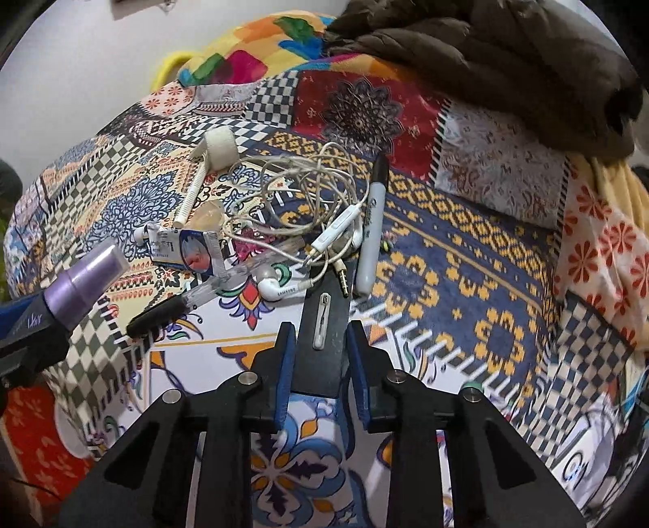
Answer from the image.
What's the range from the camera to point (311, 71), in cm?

26.1 cm

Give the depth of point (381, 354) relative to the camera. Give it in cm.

9.2 cm

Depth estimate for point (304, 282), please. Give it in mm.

139 mm

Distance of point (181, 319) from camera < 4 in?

No

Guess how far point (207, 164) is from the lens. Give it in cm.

19.8 cm

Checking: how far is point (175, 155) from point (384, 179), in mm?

235 mm

